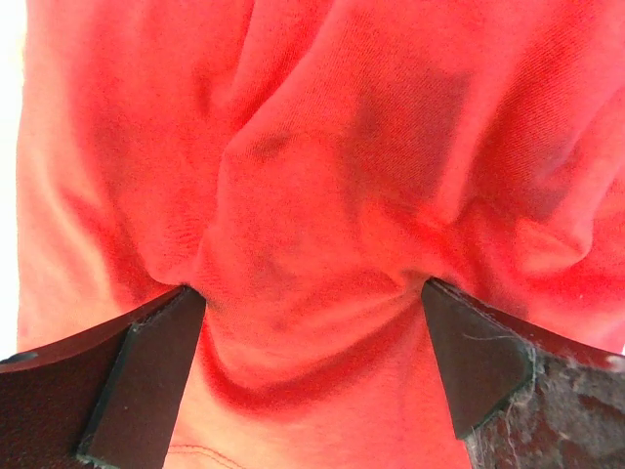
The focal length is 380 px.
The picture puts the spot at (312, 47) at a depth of 4.2 in.
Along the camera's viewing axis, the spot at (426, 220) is 4.8 in out.
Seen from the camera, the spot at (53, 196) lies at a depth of 5.2 in.
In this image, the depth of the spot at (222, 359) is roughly 5.7 in.
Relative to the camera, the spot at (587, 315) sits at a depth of 4.7 in.
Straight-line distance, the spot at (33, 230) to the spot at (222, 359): 3.4 in.
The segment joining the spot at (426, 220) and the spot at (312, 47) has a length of 2.4 in.
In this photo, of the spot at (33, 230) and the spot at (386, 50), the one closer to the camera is the spot at (386, 50).
